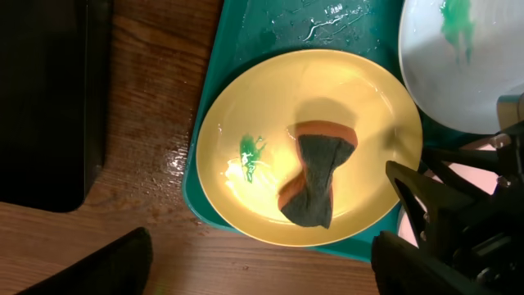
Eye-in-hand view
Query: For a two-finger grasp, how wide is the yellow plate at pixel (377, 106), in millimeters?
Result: 187 millimeters or so.
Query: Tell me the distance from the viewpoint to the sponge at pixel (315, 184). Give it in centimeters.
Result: Approximately 21.8 centimeters.
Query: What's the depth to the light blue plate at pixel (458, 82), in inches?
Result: Looks like 8.4 inches.
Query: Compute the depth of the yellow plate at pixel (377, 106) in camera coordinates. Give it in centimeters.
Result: 21.9 centimeters.
